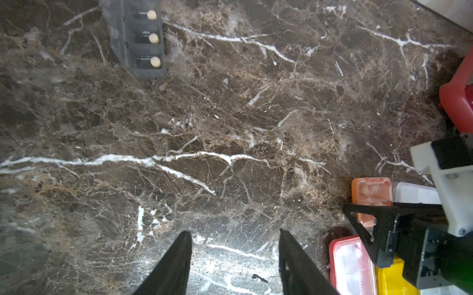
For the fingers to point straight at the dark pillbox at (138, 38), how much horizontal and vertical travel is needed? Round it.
left by 12 cm / up by 11 cm
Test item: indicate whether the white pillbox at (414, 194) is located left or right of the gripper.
right
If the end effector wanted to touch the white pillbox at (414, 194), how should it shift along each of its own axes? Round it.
right by 30 cm / down by 10 cm / forward by 15 cm
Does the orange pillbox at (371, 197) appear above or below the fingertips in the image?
above
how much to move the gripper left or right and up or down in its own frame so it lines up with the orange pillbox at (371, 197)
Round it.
right by 21 cm / down by 9 cm
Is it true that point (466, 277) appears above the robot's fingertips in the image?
no
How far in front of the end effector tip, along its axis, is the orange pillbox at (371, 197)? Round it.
about 13 cm
